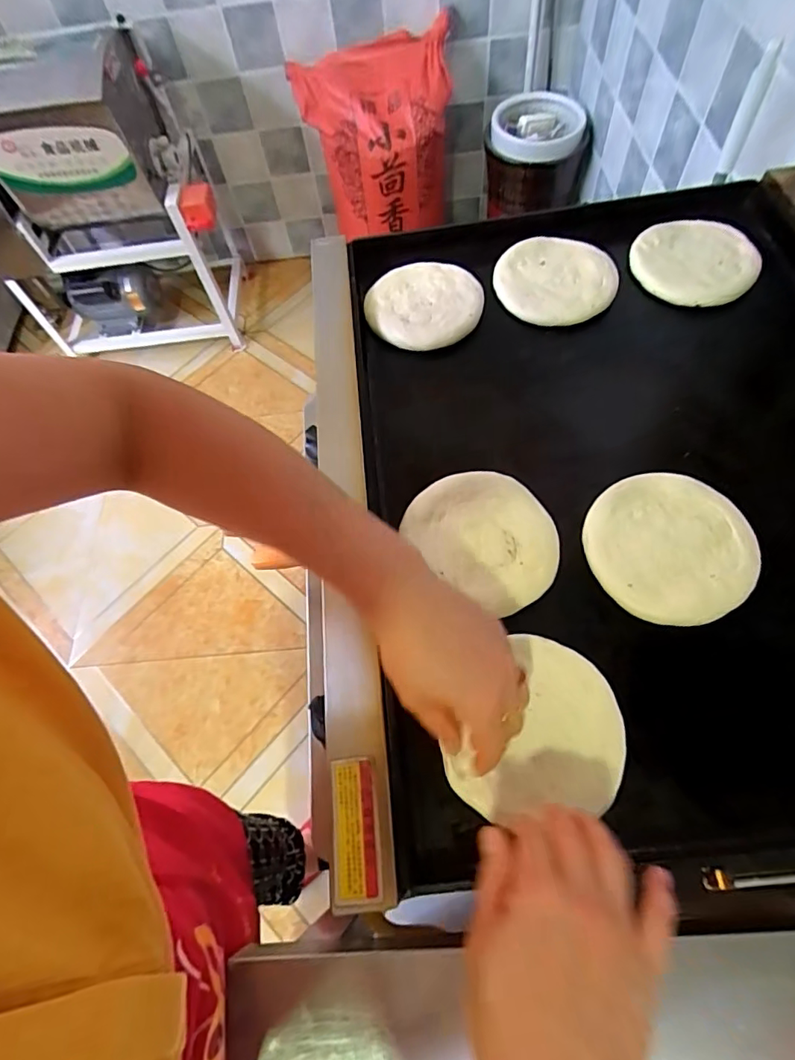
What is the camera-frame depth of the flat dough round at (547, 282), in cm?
57.3
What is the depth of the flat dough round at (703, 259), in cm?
57.1
